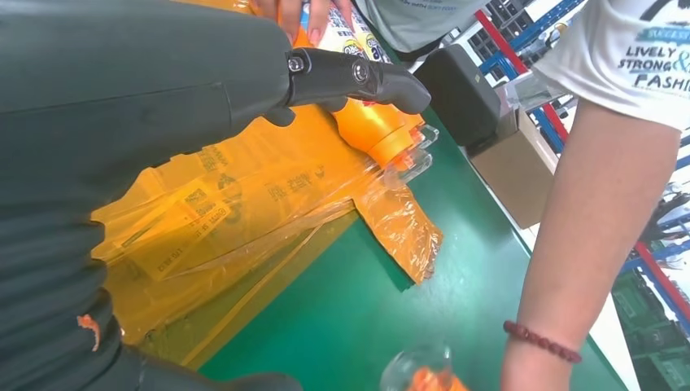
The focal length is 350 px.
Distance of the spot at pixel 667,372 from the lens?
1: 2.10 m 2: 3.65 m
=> 1
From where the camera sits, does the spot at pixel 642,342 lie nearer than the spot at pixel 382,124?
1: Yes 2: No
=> 2
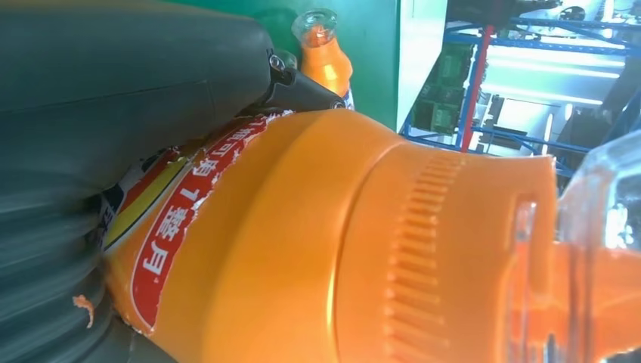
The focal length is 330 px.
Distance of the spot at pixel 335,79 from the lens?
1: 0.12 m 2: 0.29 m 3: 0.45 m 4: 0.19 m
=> 3
